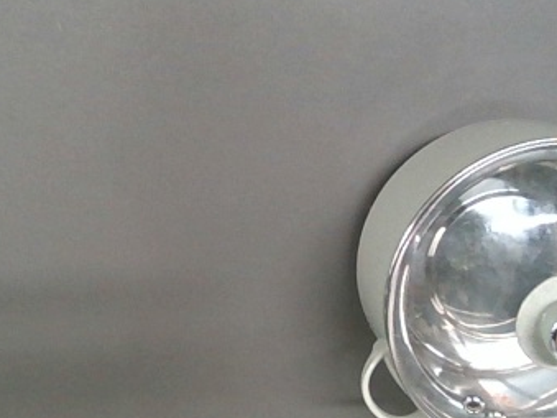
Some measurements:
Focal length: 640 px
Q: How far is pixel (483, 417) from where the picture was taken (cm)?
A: 46 centimetres
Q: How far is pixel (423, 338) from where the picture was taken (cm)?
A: 51 centimetres
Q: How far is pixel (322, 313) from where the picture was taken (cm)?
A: 60 centimetres
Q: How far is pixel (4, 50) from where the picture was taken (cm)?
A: 54 centimetres
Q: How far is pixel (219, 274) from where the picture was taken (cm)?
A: 59 centimetres
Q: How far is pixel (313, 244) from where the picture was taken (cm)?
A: 59 centimetres
